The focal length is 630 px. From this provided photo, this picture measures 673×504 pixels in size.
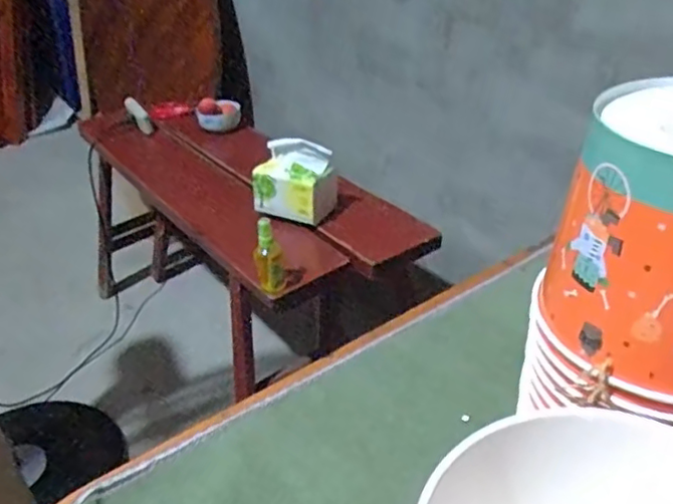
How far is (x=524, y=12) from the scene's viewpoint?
99.1cm

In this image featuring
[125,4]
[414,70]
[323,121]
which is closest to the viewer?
[414,70]

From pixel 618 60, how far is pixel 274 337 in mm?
850

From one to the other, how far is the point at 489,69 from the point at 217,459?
866 mm

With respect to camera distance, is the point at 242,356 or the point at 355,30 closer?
the point at 242,356

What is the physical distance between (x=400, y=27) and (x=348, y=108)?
292mm

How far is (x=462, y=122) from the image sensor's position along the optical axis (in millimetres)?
1212

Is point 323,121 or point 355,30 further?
point 323,121

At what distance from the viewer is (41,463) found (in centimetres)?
133.5

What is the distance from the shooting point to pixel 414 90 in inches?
51.06

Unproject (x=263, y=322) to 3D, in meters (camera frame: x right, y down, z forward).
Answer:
(-0.155, 0.151, 1.343)

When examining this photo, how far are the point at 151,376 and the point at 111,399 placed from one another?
0.099 metres

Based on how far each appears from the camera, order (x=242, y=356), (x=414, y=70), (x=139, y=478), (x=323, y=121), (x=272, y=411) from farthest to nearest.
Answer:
(x=323, y=121)
(x=414, y=70)
(x=242, y=356)
(x=272, y=411)
(x=139, y=478)

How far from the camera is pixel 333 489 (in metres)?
0.454

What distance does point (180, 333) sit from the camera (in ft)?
6.055

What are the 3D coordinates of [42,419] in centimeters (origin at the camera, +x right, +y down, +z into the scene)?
(-64.2, 36.5, 137.8)

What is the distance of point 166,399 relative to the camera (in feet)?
5.016

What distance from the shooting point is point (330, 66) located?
59.39 inches

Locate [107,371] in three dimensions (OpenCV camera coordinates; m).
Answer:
(-0.598, 0.314, 1.652)

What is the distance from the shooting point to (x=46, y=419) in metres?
1.385

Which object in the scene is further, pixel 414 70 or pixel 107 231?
pixel 107 231

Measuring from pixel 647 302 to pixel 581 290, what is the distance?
1.59 inches

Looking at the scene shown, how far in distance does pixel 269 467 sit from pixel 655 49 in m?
0.724
